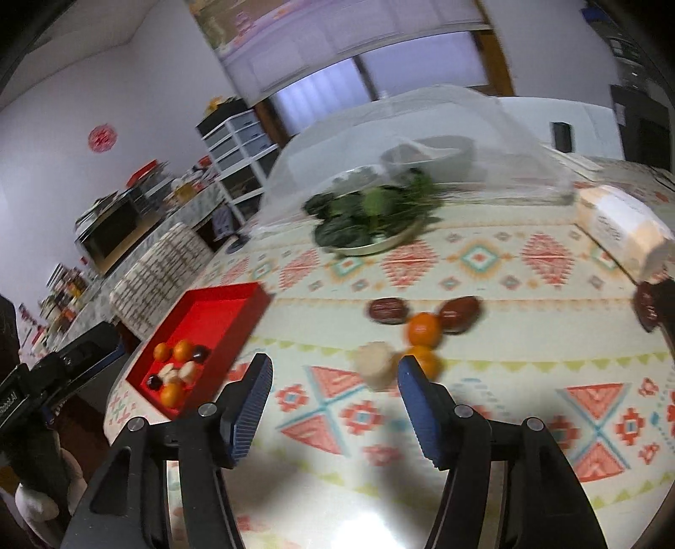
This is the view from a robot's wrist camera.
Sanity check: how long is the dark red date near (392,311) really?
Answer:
close to 4.3 cm
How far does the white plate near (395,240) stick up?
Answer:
It's 1.7 cm tall.
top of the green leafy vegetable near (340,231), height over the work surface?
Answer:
It reaches 5.5 cm.
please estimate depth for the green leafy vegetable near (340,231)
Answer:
The depth is 36.2 cm.
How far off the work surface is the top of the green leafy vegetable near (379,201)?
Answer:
It reaches 6.9 cm.
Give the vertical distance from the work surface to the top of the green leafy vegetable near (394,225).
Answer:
Its top is 4.0 cm up.
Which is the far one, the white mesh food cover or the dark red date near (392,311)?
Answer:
I think the white mesh food cover.
